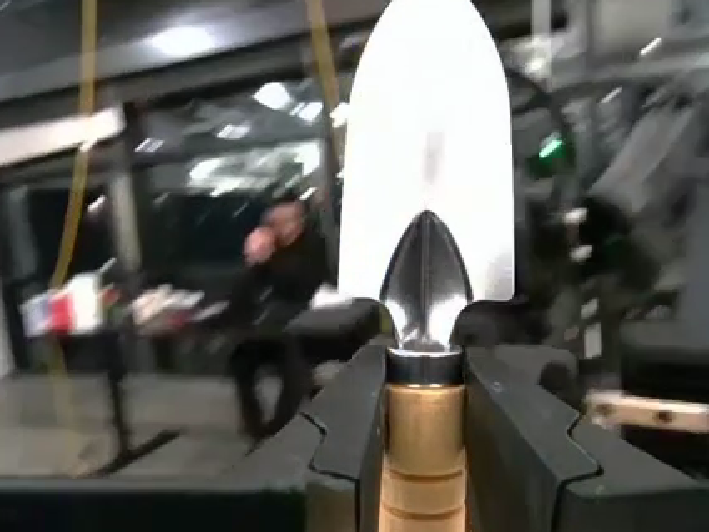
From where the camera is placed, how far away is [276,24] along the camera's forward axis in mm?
3228

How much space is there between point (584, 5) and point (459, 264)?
263.3cm

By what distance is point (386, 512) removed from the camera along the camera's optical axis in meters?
0.10

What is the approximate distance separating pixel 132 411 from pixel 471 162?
152.96 inches

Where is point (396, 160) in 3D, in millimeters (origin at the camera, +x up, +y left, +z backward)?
(19, -8, -98)

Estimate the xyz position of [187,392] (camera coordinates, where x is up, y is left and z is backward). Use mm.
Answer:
(-901, 1182, -3845)

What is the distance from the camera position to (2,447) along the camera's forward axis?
121.56 inches

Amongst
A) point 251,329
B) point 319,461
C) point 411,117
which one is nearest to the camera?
point 319,461

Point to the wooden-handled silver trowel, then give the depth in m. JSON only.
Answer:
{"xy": [426, 139], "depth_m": 0.098}

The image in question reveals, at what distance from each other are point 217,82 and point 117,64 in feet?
2.30

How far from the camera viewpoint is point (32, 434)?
3233 mm

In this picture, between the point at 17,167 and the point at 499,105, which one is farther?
the point at 17,167

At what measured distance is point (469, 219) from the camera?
0.324 ft

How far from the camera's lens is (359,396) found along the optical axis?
0.08m

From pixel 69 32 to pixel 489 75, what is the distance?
4276mm

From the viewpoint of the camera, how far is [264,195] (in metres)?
3.53

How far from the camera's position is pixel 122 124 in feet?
12.22

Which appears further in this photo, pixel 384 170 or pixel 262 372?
pixel 262 372
